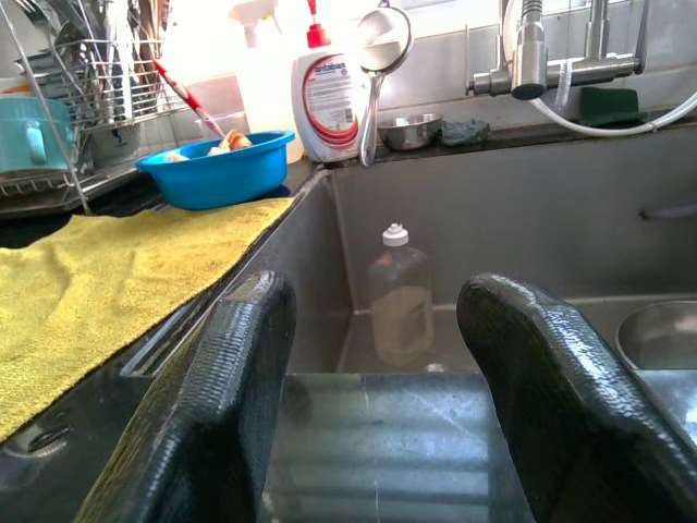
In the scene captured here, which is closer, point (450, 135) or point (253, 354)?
point (253, 354)

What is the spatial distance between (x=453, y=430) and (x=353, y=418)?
1.34 inches

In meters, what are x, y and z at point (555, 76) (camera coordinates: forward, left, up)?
(0.465, -0.220, 0.195)

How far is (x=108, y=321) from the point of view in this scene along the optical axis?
9.84 inches

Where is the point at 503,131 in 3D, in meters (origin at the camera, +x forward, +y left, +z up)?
(0.534, -0.188, 0.156)

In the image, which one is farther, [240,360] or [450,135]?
[450,135]

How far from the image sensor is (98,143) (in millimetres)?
497

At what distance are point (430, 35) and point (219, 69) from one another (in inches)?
10.75

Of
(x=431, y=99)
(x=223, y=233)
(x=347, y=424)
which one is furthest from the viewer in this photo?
(x=431, y=99)

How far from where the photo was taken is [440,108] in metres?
0.555

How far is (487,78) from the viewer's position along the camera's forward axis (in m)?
0.492

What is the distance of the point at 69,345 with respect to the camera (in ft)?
0.757

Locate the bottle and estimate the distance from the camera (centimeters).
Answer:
[399,295], 48.7 centimeters

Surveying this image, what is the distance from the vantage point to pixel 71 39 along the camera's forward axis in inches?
17.27

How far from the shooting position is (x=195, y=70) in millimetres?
577

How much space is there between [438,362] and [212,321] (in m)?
0.472

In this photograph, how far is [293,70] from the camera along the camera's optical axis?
517 mm

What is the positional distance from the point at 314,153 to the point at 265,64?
0.122 m
